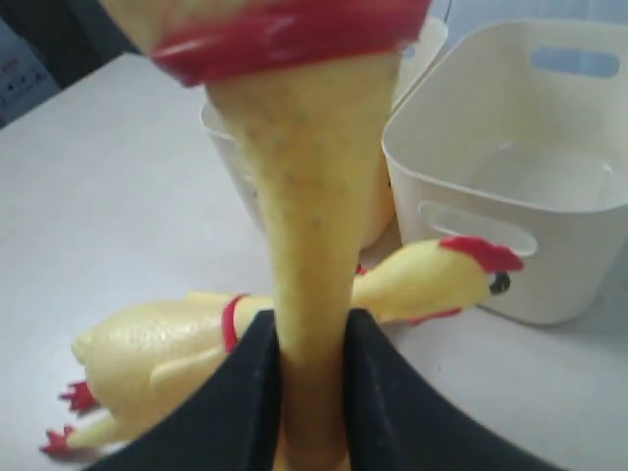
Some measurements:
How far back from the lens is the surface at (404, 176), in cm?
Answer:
33.0 cm
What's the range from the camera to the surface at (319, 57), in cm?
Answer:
7.4 cm
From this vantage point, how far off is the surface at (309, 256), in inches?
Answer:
3.6 in
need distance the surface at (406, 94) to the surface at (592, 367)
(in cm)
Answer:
25.2 cm
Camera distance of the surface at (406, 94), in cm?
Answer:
40.9 cm
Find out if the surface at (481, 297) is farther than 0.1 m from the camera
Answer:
Yes
